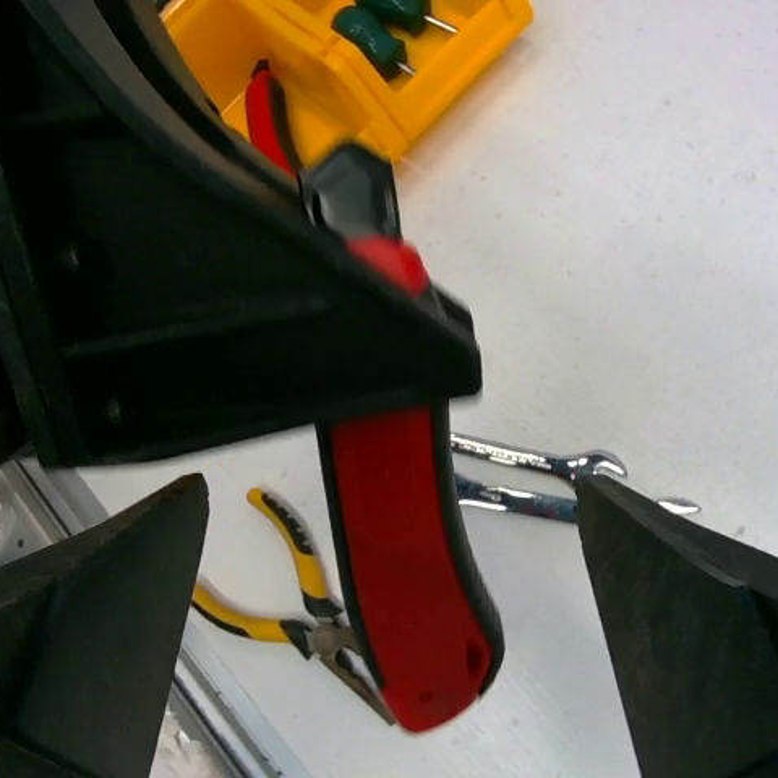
Robot self-check: advance 0.9 metres in gripper direction; still short of the green screwdriver at (x=370, y=36)?
no
